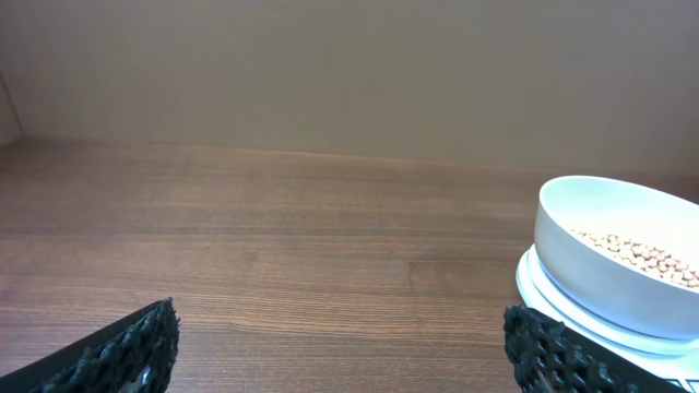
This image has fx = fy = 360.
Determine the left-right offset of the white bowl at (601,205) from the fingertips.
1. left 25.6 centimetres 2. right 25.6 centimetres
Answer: 2
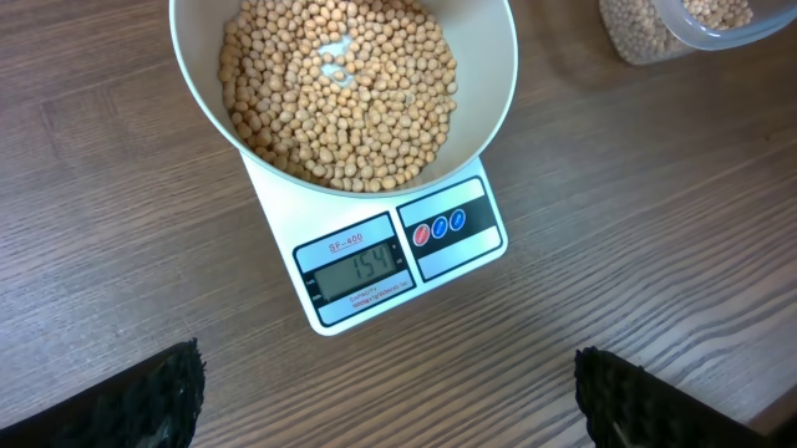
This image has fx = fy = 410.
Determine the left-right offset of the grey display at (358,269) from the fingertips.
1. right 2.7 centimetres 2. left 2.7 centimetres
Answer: 2
